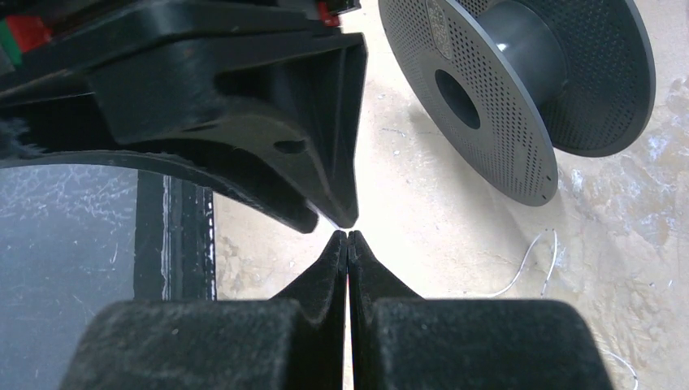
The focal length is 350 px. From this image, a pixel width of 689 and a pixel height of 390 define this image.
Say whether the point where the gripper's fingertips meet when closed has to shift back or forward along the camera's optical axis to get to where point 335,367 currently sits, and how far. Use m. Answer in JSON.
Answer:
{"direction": "back", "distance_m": 0.084}

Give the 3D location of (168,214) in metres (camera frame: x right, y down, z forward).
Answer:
(-0.229, 0.018, 0.440)

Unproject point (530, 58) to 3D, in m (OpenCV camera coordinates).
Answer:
(0.119, -0.094, 0.231)

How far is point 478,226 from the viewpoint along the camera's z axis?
0.340m

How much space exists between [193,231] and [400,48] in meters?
0.313

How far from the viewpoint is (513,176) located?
10.14 inches

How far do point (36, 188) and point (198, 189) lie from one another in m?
0.287

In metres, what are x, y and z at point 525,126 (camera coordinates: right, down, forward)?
(0.095, -0.041, 0.191)

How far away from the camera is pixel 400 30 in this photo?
0.273 m

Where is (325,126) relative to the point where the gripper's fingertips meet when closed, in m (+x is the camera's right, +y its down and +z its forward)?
(-0.008, -0.042, -0.022)

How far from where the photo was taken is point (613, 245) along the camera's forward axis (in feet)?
1.000

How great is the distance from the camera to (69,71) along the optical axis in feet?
0.192

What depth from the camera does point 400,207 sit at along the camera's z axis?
366 mm

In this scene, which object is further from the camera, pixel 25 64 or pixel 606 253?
pixel 606 253

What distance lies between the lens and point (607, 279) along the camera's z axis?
30.0 centimetres

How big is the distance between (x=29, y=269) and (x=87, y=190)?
0.134 m

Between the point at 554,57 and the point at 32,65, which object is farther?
the point at 554,57

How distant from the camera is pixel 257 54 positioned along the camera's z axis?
67mm

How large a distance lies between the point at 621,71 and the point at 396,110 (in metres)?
0.224

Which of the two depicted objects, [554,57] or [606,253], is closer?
[554,57]

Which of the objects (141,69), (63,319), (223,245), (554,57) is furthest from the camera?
(63,319)

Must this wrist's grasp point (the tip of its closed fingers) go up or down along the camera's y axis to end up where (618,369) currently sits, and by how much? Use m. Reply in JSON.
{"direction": "down", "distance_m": 0.122}

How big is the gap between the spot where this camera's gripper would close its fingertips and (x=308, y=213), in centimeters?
2.6

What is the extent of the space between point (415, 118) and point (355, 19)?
159 mm

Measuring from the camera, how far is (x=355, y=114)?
0.488 ft

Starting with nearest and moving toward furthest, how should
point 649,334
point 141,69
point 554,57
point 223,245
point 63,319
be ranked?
point 141,69 < point 554,57 < point 649,334 < point 223,245 < point 63,319

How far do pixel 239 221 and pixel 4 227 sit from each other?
39.5cm
